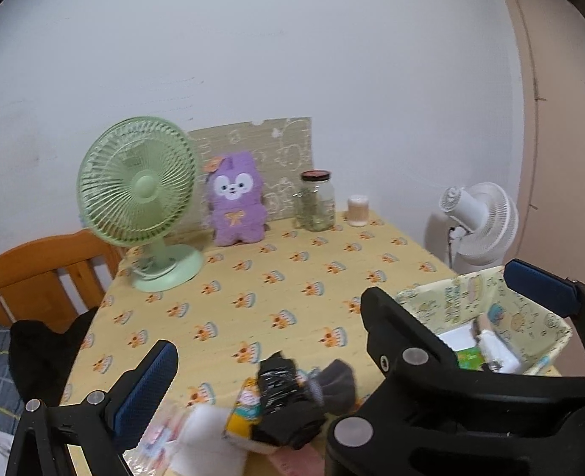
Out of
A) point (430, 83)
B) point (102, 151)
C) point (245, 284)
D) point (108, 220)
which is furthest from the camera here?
point (430, 83)

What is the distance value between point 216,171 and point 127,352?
1.452 ft

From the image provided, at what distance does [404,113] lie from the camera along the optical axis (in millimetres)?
690

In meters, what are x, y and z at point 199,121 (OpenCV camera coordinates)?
(-0.225, -0.295, 0.577)

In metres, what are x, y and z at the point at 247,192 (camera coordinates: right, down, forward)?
(-0.102, -0.105, 0.589)

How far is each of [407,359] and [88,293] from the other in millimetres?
887

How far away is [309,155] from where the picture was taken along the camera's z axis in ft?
2.244

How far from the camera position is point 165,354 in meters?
0.092

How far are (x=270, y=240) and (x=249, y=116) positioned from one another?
0.320 metres

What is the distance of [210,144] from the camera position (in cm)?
60.7

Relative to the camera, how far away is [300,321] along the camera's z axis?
364 mm

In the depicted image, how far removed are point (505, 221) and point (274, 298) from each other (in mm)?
711

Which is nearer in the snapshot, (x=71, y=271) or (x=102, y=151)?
(x=102, y=151)

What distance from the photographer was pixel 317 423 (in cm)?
16.7

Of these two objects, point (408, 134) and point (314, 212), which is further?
point (408, 134)

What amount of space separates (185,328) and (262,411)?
0.739 feet

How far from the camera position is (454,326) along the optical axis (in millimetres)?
288

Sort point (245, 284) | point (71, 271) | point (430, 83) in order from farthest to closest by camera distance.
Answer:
point (430, 83) → point (71, 271) → point (245, 284)

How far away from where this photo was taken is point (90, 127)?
0.483 m

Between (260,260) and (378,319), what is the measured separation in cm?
46.4

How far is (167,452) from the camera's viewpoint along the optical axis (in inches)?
6.55

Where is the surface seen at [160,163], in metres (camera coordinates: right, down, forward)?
(-0.206, -0.122, 0.364)

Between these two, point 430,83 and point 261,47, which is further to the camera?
point 430,83
